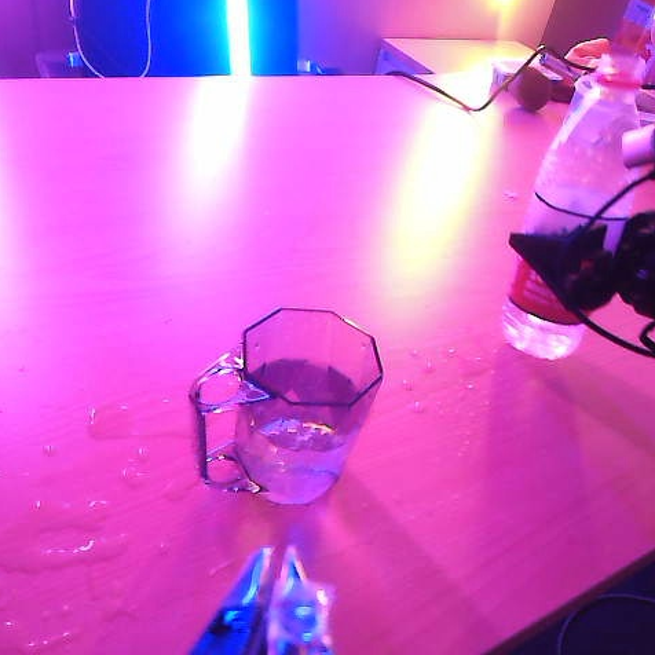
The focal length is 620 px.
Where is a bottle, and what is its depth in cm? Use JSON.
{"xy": [581, 172], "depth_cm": 43.6}
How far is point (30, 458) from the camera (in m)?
0.384
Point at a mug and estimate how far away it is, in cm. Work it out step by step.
Position in the image: (300, 383)
Edge pixels: (239, 490), (320, 309)
Apparent size = sqrt((320 - 239)**2 + (490 - 309)**2) = 198 px
True size ~ 12.2 cm
Distance = focal length * true size / apparent size = 620 * 12.2 / 198 = 38.2 cm
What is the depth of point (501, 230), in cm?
71.8
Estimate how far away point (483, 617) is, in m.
0.358
